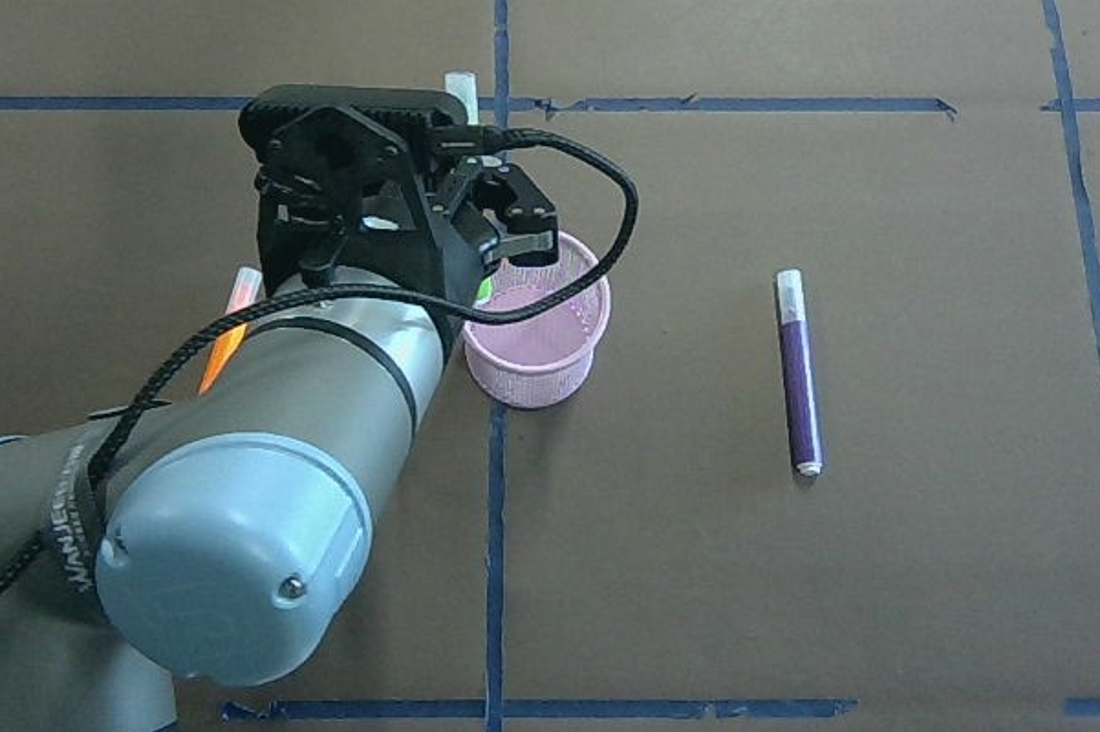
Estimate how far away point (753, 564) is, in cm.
78.6
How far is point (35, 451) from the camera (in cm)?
45.2
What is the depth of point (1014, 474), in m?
0.81
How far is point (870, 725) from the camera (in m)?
0.76
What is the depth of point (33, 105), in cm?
89.1
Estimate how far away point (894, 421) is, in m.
0.82
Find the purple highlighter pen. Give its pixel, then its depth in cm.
(791, 286), 85.1 cm
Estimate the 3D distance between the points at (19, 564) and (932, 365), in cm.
59.0
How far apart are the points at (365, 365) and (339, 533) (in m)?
0.07
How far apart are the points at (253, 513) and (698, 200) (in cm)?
54.1
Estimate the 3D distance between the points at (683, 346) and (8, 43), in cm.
51.8
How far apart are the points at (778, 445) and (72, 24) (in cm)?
57.5
